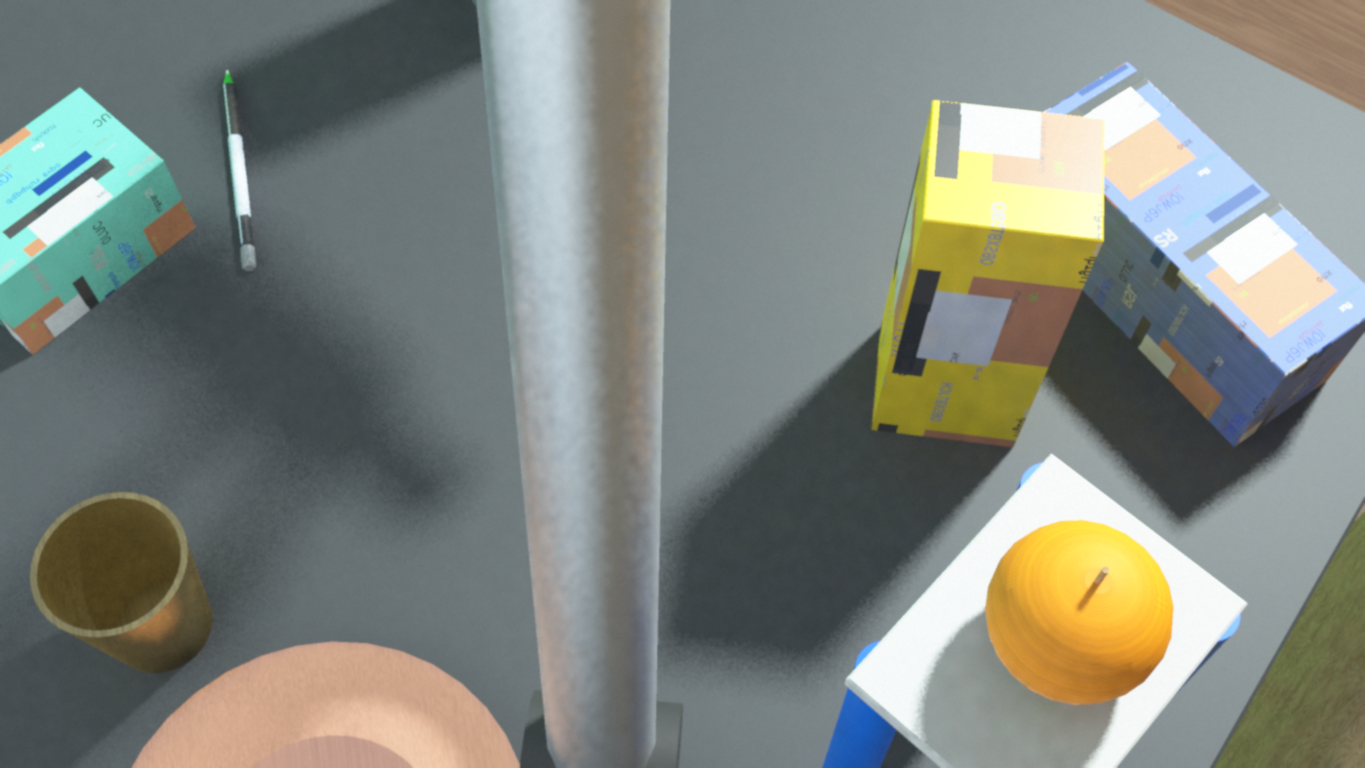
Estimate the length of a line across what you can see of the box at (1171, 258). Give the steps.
Actual span ~ 10.3 cm
Edge pixels: (1110, 318), (1253, 180)
Apparent span = sqrt((1253 - 1110)**2 + (318 - 180)**2) = 199 px
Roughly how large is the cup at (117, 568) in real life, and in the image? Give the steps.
Actual span ~ 9.0 cm
Edge pixels: (47, 531), (212, 620)
Apparent span = sqrt((212 - 47)**2 + (620 - 531)**2) = 187 px
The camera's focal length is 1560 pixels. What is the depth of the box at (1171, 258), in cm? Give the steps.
Distance = focal length * actual span / apparent span = 1560 * 10.3 / 199 = 80.7 cm
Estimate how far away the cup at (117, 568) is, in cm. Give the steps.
Distance = focal length * actual span / apparent span = 1560 * 9.0 / 187 = 75.1 cm
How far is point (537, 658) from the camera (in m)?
0.773
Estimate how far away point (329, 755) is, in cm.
74.6
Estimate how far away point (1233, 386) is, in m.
0.800
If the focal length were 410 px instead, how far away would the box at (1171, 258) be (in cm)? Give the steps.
Distance = focal length * actual span / apparent span = 410 * 10.3 / 199 = 21.2 cm
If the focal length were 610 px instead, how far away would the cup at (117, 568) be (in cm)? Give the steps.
Distance = focal length * actual span / apparent span = 610 * 9.0 / 187 = 29.4 cm
